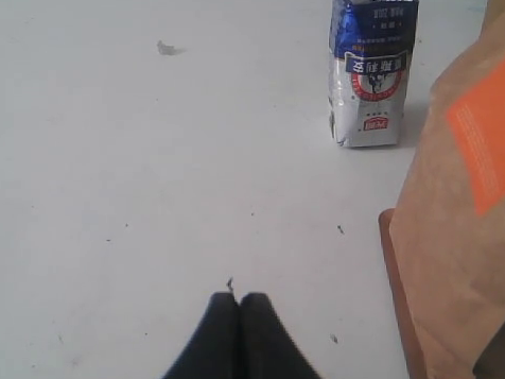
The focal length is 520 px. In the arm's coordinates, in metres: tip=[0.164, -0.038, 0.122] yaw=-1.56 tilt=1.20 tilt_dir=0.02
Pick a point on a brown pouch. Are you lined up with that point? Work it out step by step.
Brown pouch: pixel (500, 204)
Spot straight below the gripper: below the picture
Gap right in the picture ≈ 0.087 m
Gap up in the picture ≈ 0.059 m
Picture right, in the arm's axes = (cos(yaw), sin(yaw)) = (cos(-1.56), sin(-1.56)) = (0.011, -1.000)
Picture up, in the arm's axes = (-sin(yaw), cos(yaw)) = (1.000, 0.011)
Move = gap right * picture right + gap up * picture up = 0.087 * (0.011, -1.000) + 0.059 * (1.000, 0.011) = (0.060, -0.086) m
New position = tip + move = (0.164, -0.038) + (0.060, -0.086) = (0.224, -0.124) m
Length of the move = sqrt(0.060^2 + (-0.086)^2) = 0.105 m
Lined up (within 0.02 m)? 0.105 >= 0.02, so no
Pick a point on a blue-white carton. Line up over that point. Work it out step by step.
Blue-white carton: pixel (372, 66)
Spot straight below the gripper: below the picture
Gap right in the picture ≈ 0.083 m
Gap up in the picture ≈ 0.221 m
Picture right, in the arm's axes = (cos(yaw), sin(yaw)) = (cos(-1.56), sin(-1.56)) = (0.011, -1.000)
Picture up, in the arm's axes = (-sin(yaw), cos(yaw)) = (1.000, 0.011)
Move = gap right * picture right + gap up * picture up = 0.083 * (0.011, -1.000) + 0.221 * (1.000, 0.011) = (0.222, -0.081) m
New position = tip + move = (0.164, -0.038) + (0.222, -0.081) = (0.386, -0.119) m
Length of the move = sqrt(0.222^2 + (-0.081)^2) = 0.236 m
Lined up before moving (within 0.02 m)? 0.236 >= 0.02, so no
